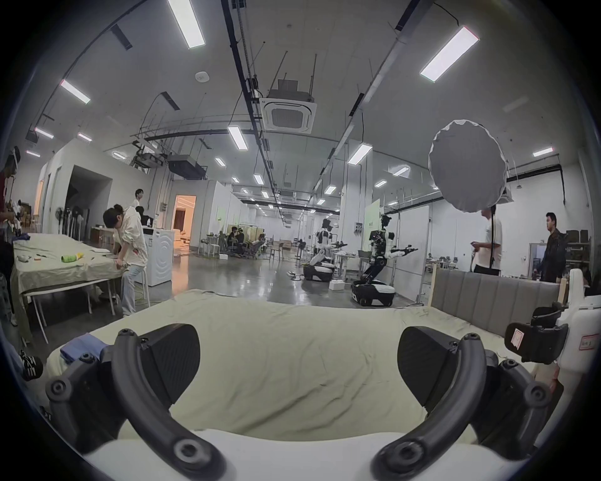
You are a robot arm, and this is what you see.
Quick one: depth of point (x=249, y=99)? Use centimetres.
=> 272.1 centimetres.
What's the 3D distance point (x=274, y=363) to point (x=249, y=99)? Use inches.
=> Best guess: 159.5 inches.
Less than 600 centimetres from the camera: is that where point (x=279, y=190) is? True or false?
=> false
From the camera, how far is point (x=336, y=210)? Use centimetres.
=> Point (x=336, y=210) sits about 858.9 centimetres away.
